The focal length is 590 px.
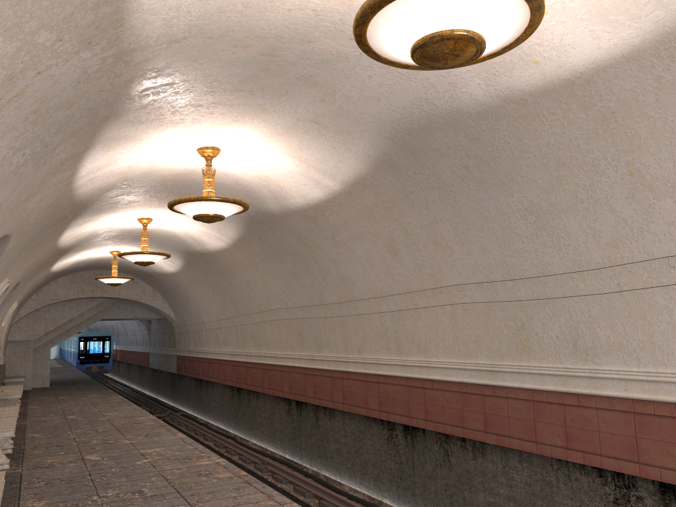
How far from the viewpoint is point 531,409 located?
6.30m

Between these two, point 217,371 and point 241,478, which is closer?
point 241,478

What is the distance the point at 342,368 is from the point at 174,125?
5380 millimetres

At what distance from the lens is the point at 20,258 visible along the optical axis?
9015 millimetres

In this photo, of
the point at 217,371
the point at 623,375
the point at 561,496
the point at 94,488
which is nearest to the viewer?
the point at 623,375

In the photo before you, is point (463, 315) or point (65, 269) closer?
point (463, 315)

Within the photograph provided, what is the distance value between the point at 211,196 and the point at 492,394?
4.04m

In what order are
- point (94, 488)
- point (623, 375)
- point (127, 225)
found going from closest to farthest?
point (623, 375) < point (94, 488) < point (127, 225)

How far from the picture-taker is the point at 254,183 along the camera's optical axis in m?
8.71

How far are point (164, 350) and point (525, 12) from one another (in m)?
23.0

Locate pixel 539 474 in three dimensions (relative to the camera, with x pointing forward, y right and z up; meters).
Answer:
(6.31, 2.17, -2.39)

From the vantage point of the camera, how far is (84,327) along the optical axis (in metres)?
22.0

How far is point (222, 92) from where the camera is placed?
564 centimetres

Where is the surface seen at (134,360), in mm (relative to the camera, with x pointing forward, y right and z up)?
(30799, -10714, -5644)

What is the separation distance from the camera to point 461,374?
733 centimetres

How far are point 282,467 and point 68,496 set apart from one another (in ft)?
16.8

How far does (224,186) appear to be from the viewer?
360 inches

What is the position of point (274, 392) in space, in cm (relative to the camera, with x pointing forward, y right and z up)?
(1298, -141, -308)

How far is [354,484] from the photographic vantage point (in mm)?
9853

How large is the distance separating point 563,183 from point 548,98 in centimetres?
89

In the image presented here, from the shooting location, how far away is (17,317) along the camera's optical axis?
1883cm

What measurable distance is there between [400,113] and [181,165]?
3.64 meters

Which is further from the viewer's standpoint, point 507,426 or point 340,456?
point 340,456
